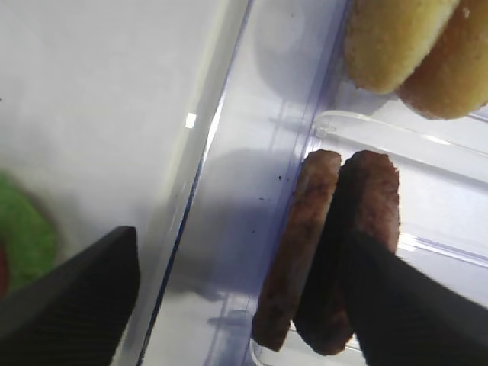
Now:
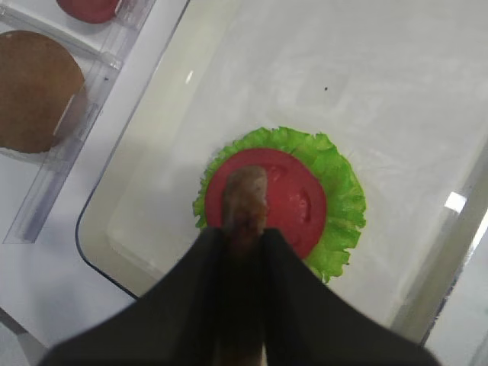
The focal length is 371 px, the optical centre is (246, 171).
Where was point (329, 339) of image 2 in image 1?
on the gripper
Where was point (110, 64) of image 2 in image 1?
out of view
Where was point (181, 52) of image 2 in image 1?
out of view
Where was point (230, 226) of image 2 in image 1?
moved
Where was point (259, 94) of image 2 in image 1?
out of view
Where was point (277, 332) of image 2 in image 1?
on the gripper
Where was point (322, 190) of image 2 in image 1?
out of view
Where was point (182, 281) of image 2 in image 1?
on the gripper
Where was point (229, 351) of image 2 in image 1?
moved
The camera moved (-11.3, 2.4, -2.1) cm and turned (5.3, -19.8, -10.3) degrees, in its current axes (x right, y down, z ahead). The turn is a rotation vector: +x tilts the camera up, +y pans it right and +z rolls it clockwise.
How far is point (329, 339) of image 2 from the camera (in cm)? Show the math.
Match in image 1: it moves with the camera, so can't triangulate
Depth ≈ 6.1 cm
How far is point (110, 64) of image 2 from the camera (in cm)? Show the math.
Match in image 1: out of view, so can't triangulate
Depth ≈ 34.0 cm
